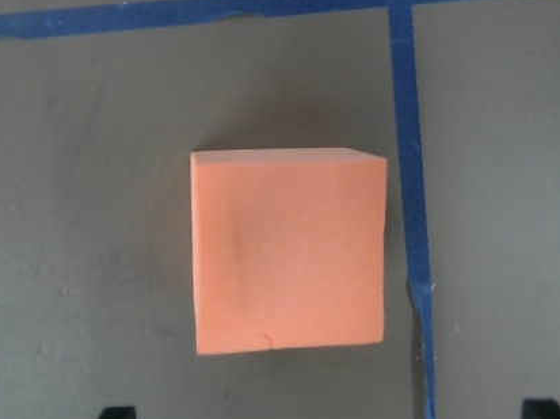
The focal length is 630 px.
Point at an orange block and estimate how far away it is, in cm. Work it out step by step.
Position in the image: (289, 221)
Edge pixels: (192, 252), (382, 248)
Span in the image = √((382 - 192)² + (252 - 248)²) = 190 px
True span ≈ 6.0 cm
Distance from the camera = focal length · true span / span in the image = 630 · 6.0 / 190 = 19.9 cm
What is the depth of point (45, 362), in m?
0.250
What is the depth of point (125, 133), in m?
0.242
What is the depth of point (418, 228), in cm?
26.2
